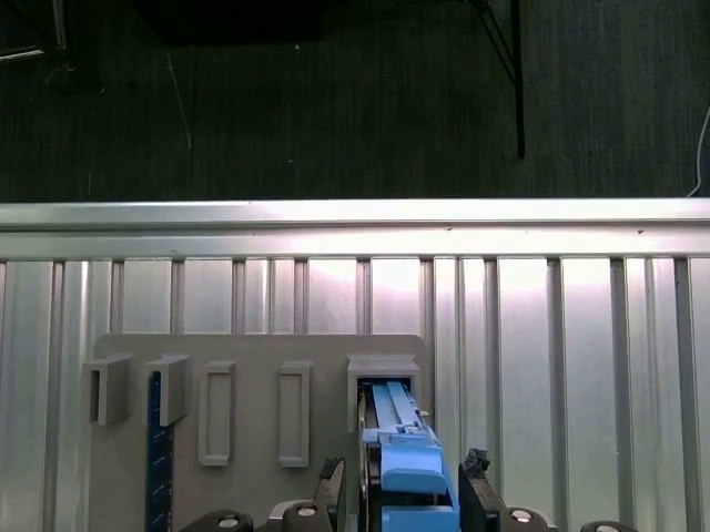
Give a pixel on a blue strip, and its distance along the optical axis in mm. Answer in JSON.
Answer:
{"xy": [159, 459], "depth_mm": 246}

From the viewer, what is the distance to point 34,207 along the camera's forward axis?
0.280 metres

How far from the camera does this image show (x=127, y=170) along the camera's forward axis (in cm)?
109.7

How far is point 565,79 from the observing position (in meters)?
1.077

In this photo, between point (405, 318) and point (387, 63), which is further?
point (387, 63)

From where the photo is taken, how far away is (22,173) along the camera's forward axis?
1105 mm

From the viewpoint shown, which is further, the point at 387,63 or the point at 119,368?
the point at 387,63

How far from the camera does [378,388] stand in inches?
8.51

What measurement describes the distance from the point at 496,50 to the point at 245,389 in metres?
1.048

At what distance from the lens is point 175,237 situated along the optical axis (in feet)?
0.914

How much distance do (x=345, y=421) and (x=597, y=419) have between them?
0.508 ft

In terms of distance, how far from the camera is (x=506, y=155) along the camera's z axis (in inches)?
41.90

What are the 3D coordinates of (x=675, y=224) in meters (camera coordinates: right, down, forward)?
(0.201, -0.029, 0.273)

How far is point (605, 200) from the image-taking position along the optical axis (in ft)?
0.900

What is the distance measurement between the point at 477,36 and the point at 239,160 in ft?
2.200

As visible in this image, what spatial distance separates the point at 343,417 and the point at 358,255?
0.323 feet

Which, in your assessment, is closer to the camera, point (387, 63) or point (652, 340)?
point (652, 340)

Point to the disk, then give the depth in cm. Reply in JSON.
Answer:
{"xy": [405, 454], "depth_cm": 12.0}

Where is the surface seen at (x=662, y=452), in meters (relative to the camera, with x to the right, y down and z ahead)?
(0.188, 0.111, 0.265)
